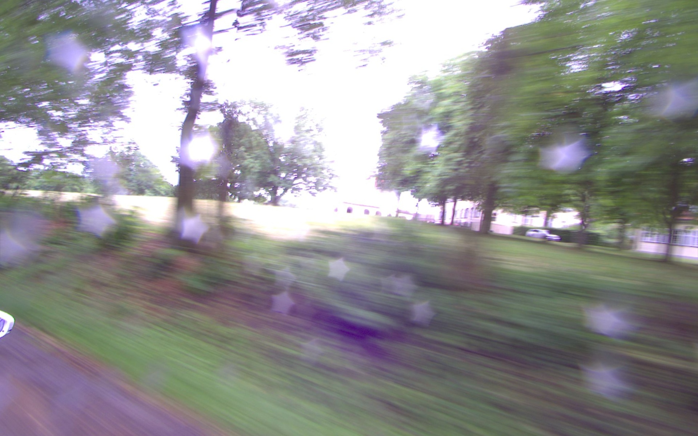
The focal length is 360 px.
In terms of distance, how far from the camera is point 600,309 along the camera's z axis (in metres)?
4.25

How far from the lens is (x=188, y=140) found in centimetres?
701

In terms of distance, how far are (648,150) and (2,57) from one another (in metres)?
8.24

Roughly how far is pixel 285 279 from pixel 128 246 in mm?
3699

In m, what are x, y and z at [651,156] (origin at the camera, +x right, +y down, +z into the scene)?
(3.27, -0.75, 3.90)

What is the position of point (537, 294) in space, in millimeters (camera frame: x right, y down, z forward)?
(2360, 806, 4528)

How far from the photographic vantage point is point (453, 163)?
2407 cm

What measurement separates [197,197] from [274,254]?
5.36 ft

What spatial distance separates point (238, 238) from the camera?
312 inches

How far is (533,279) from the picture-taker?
5198 mm

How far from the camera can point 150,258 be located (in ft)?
22.9

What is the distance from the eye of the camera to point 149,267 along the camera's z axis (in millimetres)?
6787

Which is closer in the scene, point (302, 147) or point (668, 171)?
point (668, 171)

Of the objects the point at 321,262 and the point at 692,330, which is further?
the point at 321,262

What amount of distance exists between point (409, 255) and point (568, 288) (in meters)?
2.06

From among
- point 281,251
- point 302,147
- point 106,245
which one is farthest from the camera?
point 302,147

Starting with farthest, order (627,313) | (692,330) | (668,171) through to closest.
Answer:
(627,313), (668,171), (692,330)

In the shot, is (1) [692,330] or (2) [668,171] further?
(2) [668,171]

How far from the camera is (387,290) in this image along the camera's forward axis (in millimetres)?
4838

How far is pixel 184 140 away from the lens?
236 inches

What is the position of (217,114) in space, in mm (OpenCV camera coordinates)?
(-2217, -1828, 5992)

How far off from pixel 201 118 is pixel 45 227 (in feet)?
25.1

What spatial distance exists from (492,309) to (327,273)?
83.3 inches
